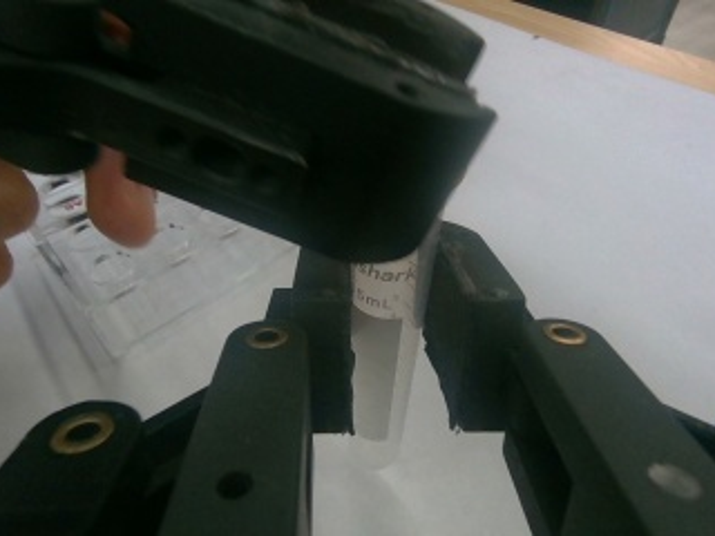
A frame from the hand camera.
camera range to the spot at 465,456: 165 mm
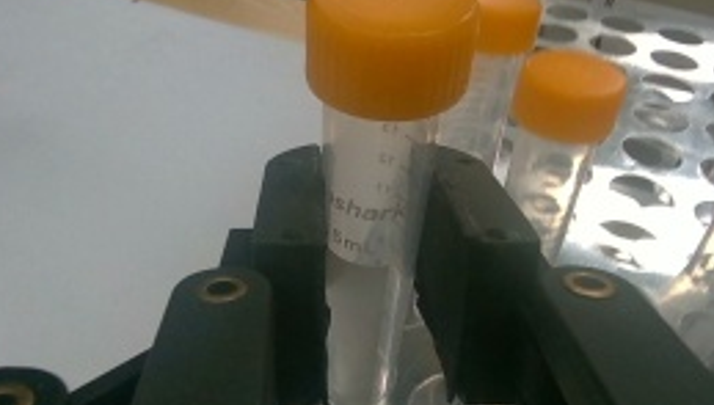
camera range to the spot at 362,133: 70 mm
